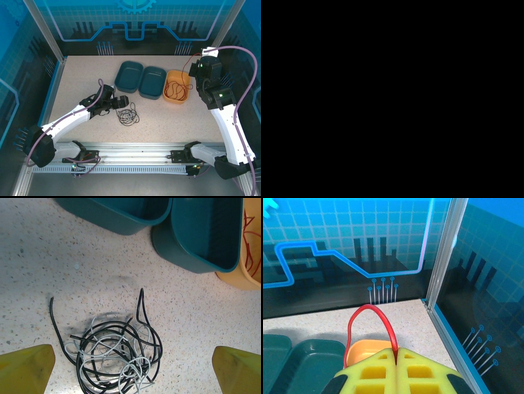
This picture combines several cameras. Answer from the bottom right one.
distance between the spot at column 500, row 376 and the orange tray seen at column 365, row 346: 395 millimeters
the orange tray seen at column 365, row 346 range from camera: 509 millimeters
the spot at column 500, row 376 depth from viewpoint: 429 millimeters
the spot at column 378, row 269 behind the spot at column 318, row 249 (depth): 99 millimeters
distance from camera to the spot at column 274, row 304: 587 millimeters
